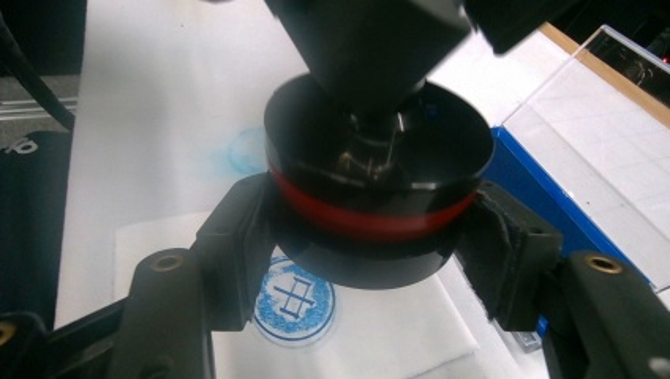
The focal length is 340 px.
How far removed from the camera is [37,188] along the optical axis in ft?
0.622

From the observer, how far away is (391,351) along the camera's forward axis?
15.2cm

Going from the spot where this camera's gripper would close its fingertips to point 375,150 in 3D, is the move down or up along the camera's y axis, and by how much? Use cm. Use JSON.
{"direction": "up", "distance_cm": 1.7}

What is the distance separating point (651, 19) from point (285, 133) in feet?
6.009

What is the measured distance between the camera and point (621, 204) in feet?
0.814

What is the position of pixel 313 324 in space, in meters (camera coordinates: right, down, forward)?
(-0.009, 0.060, 0.154)

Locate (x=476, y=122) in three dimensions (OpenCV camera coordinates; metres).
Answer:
(0.037, -0.018, 0.088)

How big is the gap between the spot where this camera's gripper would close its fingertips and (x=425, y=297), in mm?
84

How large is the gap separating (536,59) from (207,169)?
378 millimetres

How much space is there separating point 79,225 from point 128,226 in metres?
0.022

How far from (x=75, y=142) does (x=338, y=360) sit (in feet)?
0.616

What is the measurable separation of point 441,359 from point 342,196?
12.1cm

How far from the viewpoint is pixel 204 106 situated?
0.762 ft

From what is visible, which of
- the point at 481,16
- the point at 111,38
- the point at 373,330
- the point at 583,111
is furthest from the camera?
the point at 583,111

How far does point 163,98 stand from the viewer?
23.1cm

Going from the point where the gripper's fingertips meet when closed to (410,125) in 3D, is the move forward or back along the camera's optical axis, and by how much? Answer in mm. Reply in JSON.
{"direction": "back", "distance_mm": 33}

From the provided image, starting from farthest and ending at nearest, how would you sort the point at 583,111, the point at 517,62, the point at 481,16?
the point at 517,62 > the point at 583,111 > the point at 481,16

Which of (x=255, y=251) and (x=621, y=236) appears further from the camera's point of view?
(x=621, y=236)

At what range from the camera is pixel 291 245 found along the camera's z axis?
0.089 metres

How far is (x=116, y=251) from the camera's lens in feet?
0.521

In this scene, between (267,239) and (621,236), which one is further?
(621,236)

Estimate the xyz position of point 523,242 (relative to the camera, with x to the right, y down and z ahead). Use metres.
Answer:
(0.040, 0.011, 0.072)

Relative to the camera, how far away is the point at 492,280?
0.082 m

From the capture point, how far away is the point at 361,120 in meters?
0.076

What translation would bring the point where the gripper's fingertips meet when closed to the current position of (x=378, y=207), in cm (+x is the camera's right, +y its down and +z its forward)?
(0.0, -0.5, -4.0)

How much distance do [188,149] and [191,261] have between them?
0.508 ft

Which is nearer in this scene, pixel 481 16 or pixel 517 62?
pixel 481 16
